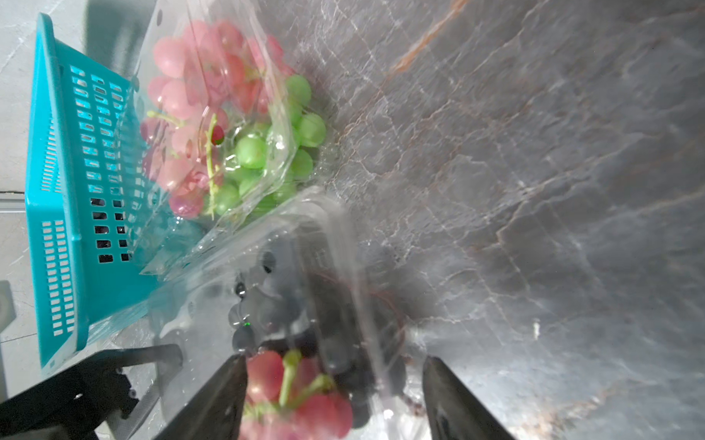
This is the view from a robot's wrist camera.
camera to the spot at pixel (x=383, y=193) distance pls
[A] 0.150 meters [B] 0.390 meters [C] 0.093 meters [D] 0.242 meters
[A]
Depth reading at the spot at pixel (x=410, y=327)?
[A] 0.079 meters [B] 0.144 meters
[B]
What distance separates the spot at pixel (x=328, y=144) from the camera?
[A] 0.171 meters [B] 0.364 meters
[A]
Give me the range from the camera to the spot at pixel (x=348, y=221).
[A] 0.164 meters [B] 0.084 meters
[A]
